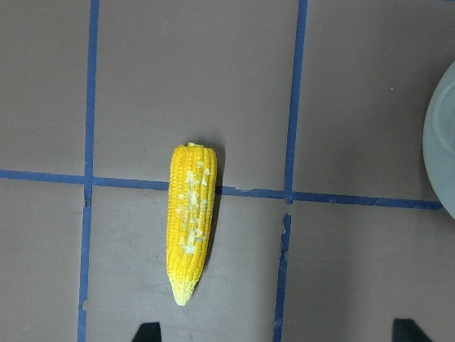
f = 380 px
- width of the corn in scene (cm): 4.7
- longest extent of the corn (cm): 18.2
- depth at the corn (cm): 39.9
